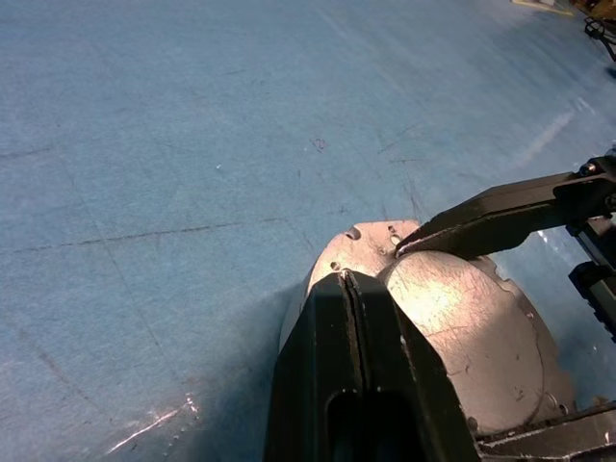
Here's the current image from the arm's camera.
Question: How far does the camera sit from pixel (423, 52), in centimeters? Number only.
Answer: 35.7

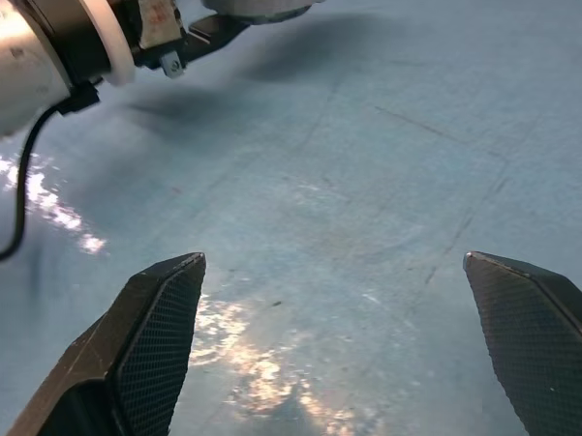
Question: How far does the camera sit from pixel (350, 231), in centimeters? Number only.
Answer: 16.4

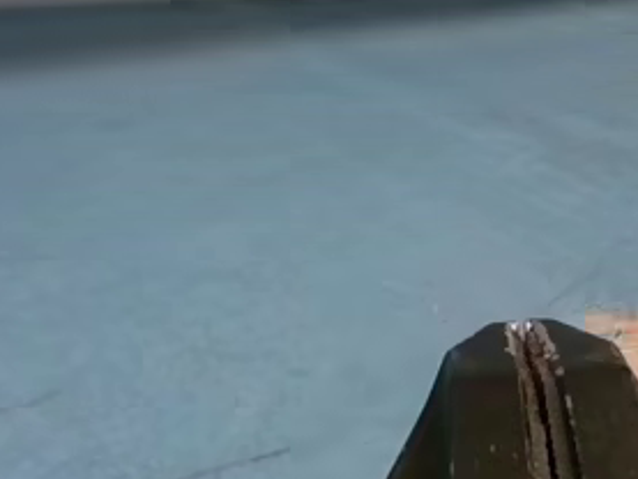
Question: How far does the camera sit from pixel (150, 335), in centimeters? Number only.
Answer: 27.6

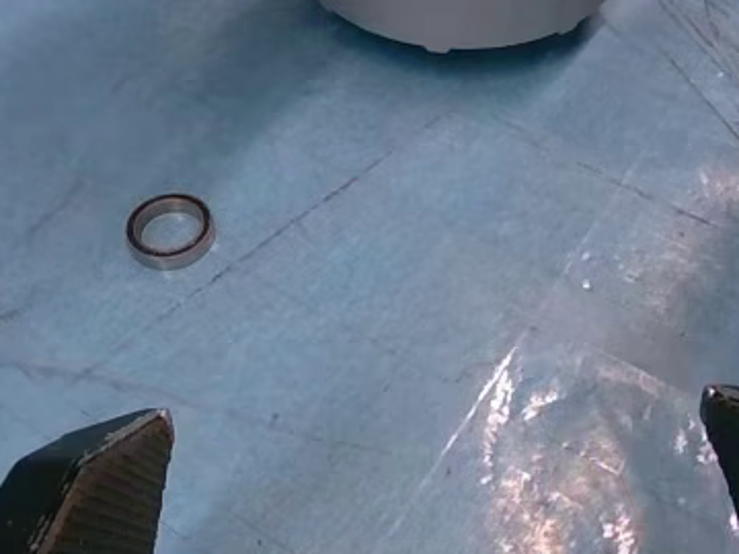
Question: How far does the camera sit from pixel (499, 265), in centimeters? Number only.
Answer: 18.2

